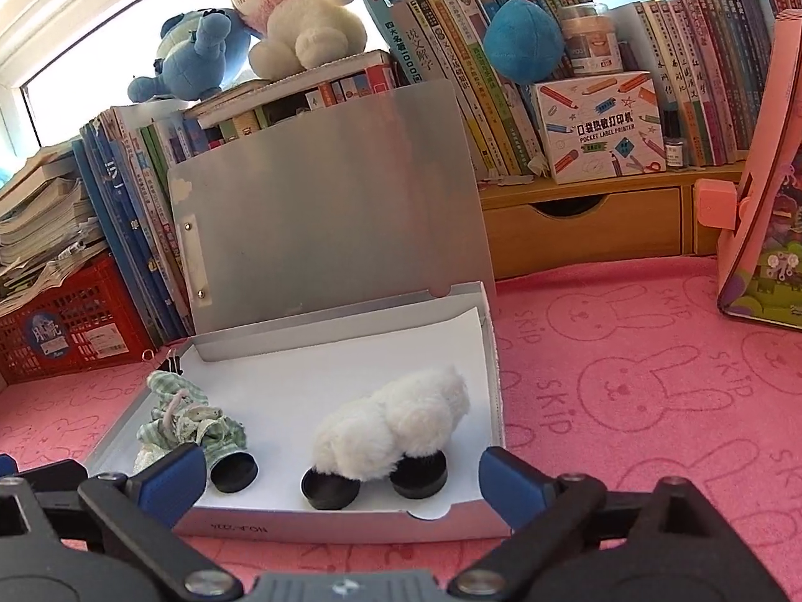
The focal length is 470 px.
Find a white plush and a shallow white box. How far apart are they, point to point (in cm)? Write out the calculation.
White plush: at (412, 418), depth ≈ 23.2 cm
Shallow white box: at (274, 375), depth ≈ 40.4 cm
Difference in the image plane ≈ 9.7 cm
Depth difference = 40.4 − 23.2 = 17.2 cm
Straight-line distance = √(difference in the image plane² + depth difference²) = √(9.7² + 17.2²) = 19.7 cm
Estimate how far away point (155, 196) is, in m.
0.47
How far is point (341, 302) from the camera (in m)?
0.44
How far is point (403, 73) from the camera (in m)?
0.38
